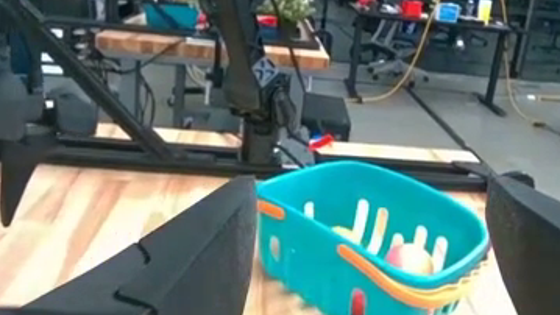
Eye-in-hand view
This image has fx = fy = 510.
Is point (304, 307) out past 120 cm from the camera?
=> no
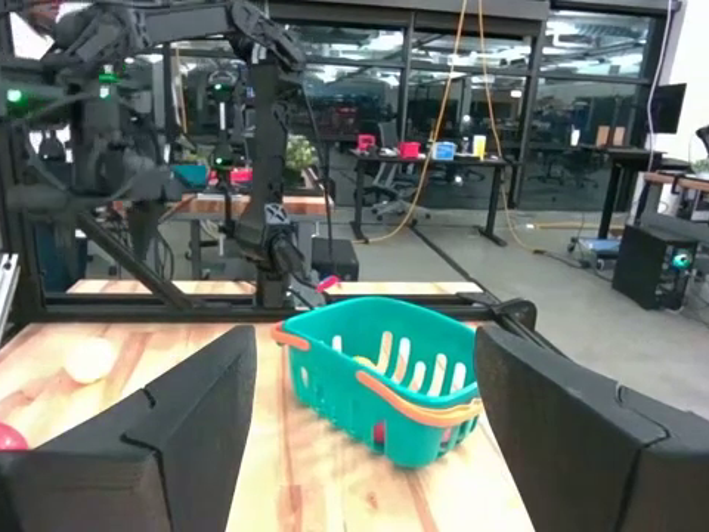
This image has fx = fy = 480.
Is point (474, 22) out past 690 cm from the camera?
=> no
